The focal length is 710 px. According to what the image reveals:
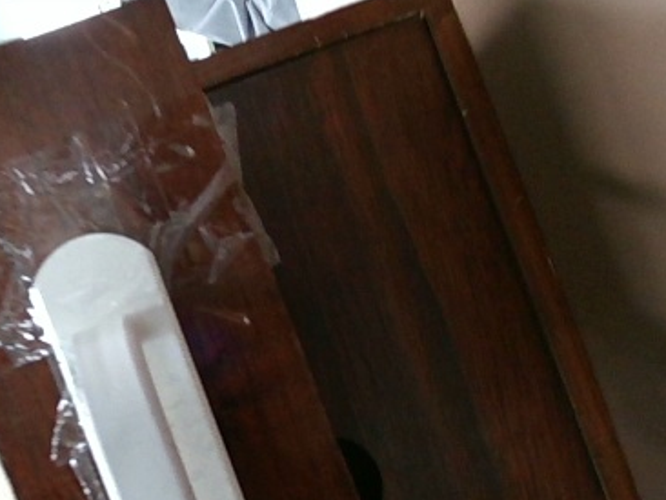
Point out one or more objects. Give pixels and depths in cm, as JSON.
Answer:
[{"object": "white bar handle", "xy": [157, 460], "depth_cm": 15.2}]

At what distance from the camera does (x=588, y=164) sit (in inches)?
9.82

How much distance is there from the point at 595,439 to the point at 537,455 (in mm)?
25

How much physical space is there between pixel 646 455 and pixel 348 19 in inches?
8.18

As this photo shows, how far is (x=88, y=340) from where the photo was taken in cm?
15.5

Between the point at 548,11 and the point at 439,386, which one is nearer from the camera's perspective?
the point at 548,11

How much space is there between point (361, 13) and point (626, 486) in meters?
0.221

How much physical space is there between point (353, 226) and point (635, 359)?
0.377 feet

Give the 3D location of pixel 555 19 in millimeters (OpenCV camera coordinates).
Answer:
(69, -72, 237)

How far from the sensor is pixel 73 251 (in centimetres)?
16.1

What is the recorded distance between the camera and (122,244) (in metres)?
0.163

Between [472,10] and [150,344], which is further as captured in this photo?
[472,10]

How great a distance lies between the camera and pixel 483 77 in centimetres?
30.4

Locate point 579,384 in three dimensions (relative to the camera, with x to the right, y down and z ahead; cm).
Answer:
(10.1, 5.6, 29.5)

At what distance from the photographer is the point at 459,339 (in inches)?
11.36

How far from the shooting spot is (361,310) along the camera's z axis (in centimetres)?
28.3

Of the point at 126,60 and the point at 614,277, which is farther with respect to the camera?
the point at 614,277

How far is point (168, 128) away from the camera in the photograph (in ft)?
0.653
